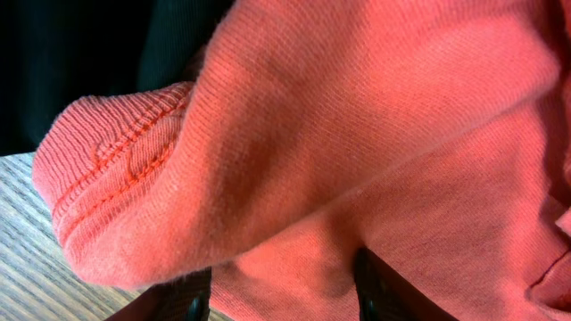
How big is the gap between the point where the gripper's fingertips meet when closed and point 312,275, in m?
0.012

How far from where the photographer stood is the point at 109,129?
0.072m

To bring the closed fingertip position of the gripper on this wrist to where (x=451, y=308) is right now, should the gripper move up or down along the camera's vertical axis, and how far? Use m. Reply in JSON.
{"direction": "down", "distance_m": 0.018}

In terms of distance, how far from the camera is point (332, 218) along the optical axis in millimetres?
93

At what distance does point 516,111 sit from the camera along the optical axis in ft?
0.269

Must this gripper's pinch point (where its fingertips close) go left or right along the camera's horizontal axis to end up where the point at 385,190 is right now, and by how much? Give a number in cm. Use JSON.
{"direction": "right", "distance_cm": 3.2}

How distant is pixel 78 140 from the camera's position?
7.2 centimetres

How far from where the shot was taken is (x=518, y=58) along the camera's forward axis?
0.072 m

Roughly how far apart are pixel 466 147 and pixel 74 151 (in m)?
0.107

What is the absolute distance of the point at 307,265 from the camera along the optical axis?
9.8 centimetres

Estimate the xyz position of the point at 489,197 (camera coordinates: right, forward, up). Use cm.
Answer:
(6.4, 9.0, -1.1)

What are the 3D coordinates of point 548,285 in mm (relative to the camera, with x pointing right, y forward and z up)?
(89, 97, -42)

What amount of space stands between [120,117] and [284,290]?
0.077 metres

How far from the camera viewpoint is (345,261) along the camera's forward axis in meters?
0.098

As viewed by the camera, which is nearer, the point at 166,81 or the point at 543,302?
the point at 166,81

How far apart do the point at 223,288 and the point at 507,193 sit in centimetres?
9.9

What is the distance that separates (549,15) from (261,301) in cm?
12.0

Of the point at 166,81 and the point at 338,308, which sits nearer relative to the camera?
the point at 166,81

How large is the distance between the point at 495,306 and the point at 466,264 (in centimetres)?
2.1

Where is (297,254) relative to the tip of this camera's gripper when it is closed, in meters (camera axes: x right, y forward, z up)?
(0.005, 0.001, 0.003)

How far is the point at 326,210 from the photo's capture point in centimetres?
9.1

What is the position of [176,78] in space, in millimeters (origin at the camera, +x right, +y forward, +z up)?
(-29, 75, 22)

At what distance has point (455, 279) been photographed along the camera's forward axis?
0.319 ft

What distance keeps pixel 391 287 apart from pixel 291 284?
0.143ft

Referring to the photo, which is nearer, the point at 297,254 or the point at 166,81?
the point at 166,81
